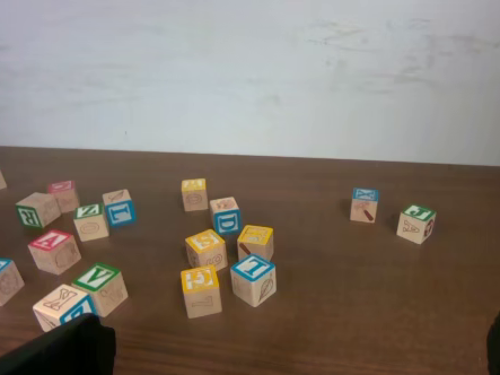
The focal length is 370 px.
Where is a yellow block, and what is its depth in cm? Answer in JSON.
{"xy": [199, 278], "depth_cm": 32.1}
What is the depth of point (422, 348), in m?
0.29
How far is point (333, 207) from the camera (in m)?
0.49
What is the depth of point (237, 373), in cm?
27.5
